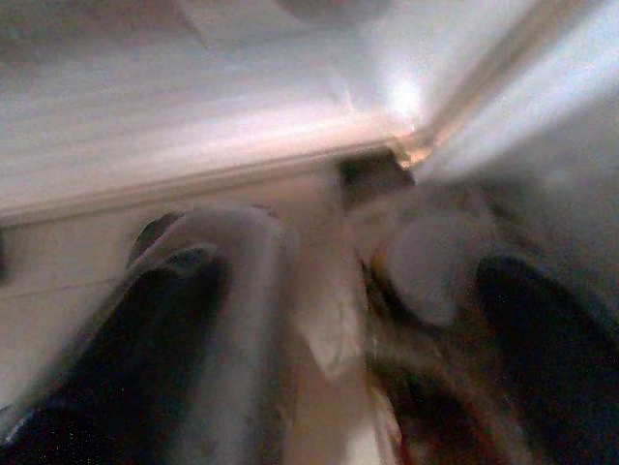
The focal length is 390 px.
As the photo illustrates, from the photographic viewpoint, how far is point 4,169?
1.238ft

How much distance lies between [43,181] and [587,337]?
0.474 metres

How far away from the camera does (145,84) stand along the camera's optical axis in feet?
1.165

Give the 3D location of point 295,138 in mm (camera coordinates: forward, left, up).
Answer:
(399, 16, 93)

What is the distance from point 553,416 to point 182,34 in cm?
38.7

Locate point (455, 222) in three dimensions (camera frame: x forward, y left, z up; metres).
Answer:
(0.249, -0.092, 0.005)

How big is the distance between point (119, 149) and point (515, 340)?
388 mm

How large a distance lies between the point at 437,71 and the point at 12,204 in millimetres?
460

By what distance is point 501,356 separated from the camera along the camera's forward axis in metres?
0.084

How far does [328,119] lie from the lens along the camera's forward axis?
382mm

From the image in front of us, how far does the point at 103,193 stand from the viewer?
0.432 meters

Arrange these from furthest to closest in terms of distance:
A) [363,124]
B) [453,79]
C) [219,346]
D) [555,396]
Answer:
[363,124] > [453,79] > [219,346] > [555,396]

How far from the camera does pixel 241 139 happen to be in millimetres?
397

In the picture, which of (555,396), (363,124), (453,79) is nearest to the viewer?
(555,396)

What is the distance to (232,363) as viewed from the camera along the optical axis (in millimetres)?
96

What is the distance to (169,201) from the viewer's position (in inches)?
17.09

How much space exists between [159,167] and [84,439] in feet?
1.306

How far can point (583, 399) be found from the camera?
0.210 ft

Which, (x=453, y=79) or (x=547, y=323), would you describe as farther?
(x=453, y=79)

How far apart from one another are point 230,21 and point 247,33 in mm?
18

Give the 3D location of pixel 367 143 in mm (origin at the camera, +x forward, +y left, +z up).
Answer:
(398, -57, 87)

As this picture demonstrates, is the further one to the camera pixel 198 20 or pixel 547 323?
pixel 198 20

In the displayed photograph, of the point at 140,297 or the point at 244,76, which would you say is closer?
the point at 140,297
